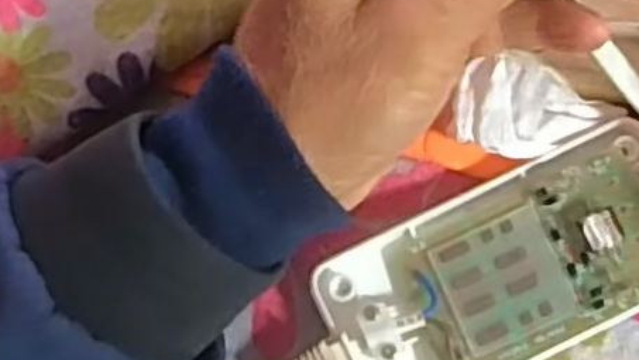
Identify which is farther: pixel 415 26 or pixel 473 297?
pixel 473 297

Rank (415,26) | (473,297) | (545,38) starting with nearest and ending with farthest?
1. (415,26)
2. (545,38)
3. (473,297)

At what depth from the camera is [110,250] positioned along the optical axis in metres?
0.241

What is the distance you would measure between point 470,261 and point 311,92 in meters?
0.099

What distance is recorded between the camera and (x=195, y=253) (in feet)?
0.800

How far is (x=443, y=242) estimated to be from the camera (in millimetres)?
310

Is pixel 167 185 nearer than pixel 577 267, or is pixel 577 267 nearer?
pixel 167 185

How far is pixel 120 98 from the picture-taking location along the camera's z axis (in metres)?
0.318

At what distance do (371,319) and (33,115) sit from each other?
12.9 cm

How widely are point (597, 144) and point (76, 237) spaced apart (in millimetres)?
173

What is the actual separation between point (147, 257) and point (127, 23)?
10.5 cm

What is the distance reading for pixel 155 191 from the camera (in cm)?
23.9

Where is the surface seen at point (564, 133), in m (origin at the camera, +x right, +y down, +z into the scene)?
(0.083, -0.016, 0.310)

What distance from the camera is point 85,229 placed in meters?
0.242

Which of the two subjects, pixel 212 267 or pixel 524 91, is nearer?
pixel 212 267

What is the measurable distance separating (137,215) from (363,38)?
7.3cm

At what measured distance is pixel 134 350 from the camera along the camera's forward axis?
0.822 feet

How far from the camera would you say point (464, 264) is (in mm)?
306

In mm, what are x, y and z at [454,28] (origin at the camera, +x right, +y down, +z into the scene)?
(35, -38, 236)

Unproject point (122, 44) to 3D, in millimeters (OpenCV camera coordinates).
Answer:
(-65, -45, 313)

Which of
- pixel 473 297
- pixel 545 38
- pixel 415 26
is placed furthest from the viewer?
pixel 473 297

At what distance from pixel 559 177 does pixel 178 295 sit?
0.436 ft

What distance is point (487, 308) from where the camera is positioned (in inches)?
11.84
